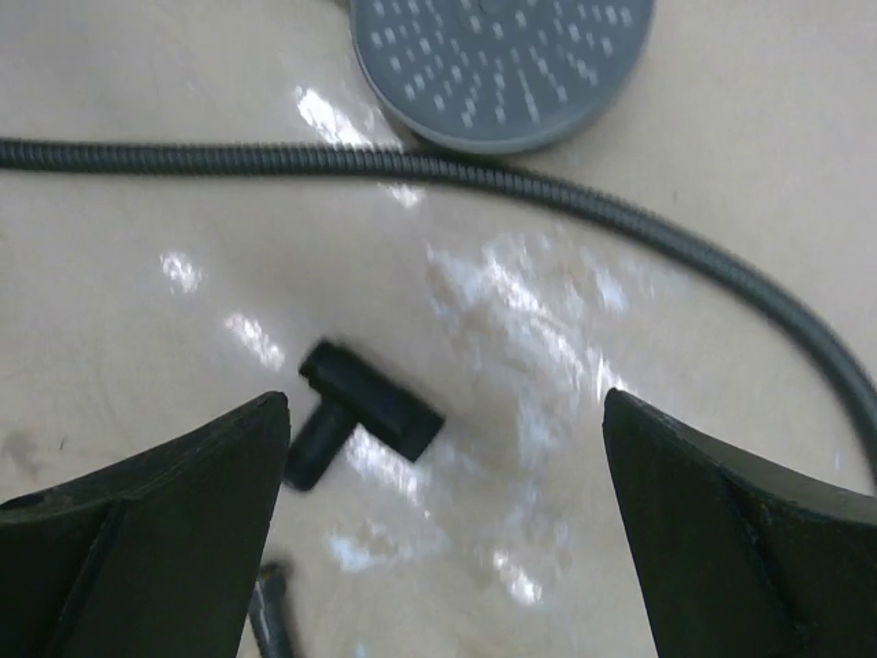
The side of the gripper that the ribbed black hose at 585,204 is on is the right.
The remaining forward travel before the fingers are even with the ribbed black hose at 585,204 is 109 millimeters.
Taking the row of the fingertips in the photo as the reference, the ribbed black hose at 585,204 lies above it.
